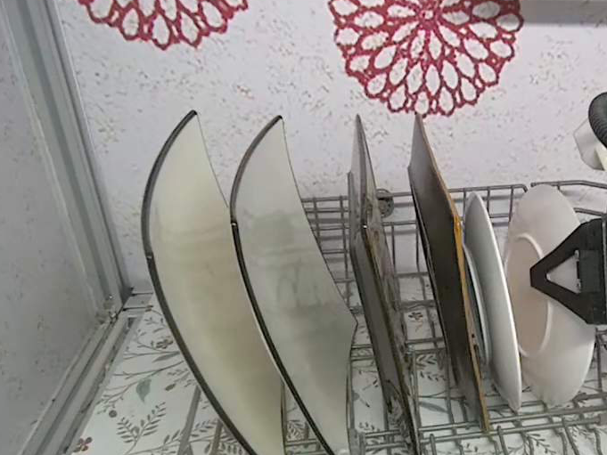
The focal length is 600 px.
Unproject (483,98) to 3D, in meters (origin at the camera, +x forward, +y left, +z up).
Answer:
(0.684, -0.210, 0.141)

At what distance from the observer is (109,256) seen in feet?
2.56

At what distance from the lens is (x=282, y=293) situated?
0.44 metres

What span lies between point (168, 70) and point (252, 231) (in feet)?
1.14

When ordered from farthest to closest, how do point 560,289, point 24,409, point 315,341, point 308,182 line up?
point 308,182 > point 24,409 > point 315,341 > point 560,289

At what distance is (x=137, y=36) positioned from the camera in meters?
0.69

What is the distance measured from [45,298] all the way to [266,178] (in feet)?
1.05

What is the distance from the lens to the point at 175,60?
27.58 inches

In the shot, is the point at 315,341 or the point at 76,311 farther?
the point at 76,311

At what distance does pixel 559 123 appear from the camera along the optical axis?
27.00 inches

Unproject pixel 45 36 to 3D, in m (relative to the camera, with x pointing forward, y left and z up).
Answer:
(0.677, 0.232, 0.167)

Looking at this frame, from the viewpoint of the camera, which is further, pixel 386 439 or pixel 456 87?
pixel 456 87

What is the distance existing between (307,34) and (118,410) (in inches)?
15.56

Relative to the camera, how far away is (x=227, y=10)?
673 mm

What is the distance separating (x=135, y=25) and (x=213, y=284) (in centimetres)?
34.1

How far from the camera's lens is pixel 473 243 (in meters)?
0.46

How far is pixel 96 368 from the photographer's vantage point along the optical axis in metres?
0.66

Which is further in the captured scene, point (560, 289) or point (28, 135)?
point (28, 135)

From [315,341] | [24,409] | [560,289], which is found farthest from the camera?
[24,409]

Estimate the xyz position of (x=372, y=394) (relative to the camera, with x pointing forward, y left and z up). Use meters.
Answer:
(0.548, -0.064, -0.146)

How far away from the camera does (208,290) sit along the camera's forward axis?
0.44m

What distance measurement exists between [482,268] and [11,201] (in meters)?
0.45

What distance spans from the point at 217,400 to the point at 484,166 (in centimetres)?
45.4
